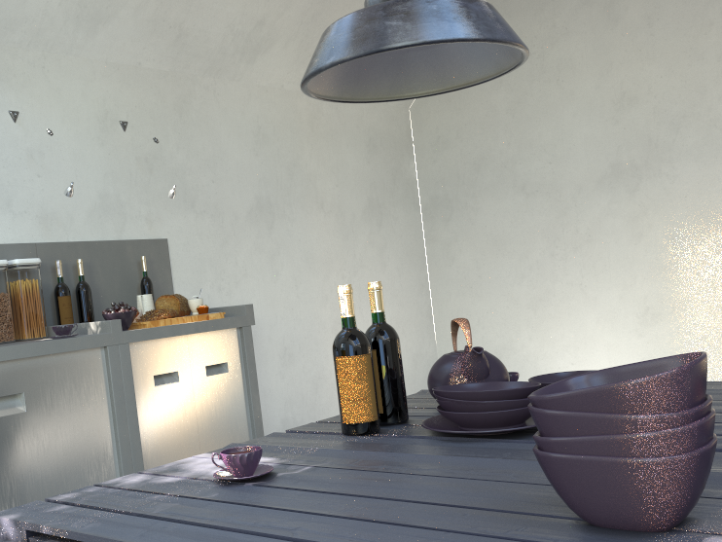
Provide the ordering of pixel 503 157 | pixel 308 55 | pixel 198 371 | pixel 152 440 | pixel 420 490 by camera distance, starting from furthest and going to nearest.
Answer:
pixel 503 157 → pixel 308 55 → pixel 198 371 → pixel 152 440 → pixel 420 490

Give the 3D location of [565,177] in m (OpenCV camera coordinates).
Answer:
(1.29, -0.59, 5.58)

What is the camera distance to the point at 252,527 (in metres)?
1.24

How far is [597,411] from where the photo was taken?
105cm

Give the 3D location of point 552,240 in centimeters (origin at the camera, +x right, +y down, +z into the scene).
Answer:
(123, -19, 566)

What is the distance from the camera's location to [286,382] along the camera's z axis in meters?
4.93

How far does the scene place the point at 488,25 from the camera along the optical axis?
150 centimetres

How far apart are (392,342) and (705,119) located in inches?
146

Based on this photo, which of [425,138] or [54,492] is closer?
[54,492]

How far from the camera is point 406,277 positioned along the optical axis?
6.01 m

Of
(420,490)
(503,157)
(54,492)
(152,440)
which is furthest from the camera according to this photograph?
(503,157)

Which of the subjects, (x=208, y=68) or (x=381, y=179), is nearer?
(x=208, y=68)

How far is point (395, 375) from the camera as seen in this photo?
2.04 metres

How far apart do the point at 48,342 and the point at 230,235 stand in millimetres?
1724

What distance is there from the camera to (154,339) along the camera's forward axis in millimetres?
3487

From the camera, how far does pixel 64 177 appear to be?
153 inches

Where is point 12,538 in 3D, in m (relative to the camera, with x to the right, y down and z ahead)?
(-0.62, 0.47, 1.43)

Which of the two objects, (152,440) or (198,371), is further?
(198,371)

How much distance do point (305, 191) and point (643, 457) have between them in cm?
433

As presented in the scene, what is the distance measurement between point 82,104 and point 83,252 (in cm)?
72

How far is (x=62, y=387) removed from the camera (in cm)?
314

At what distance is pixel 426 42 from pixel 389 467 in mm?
759

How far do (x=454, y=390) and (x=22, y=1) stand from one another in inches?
109
